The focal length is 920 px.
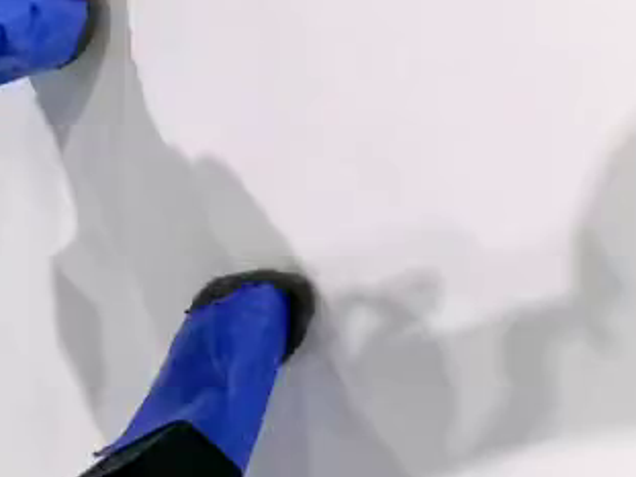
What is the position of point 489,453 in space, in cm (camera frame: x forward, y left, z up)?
(13.6, -2.5, -3.1)

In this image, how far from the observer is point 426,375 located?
13.7cm

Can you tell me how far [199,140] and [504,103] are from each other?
0.048 meters

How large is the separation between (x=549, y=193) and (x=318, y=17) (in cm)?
4.0

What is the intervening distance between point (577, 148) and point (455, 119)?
0.017 metres

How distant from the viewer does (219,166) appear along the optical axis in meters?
0.141

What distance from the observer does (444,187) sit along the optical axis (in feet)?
0.415

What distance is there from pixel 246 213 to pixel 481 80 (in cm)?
4.2

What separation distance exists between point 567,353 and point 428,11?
5.0cm

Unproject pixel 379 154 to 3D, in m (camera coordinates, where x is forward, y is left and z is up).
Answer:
(0.129, -0.009, 0.012)

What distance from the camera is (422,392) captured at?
13.8 cm

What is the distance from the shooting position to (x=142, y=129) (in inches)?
5.72

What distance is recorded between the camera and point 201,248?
0.147 meters

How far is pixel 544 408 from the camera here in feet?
0.427

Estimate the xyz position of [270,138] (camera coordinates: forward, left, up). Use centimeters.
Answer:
(13.6, 0.7, 1.5)

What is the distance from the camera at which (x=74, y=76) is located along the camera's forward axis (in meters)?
0.148

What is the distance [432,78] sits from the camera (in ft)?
0.402

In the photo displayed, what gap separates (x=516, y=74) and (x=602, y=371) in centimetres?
4.2
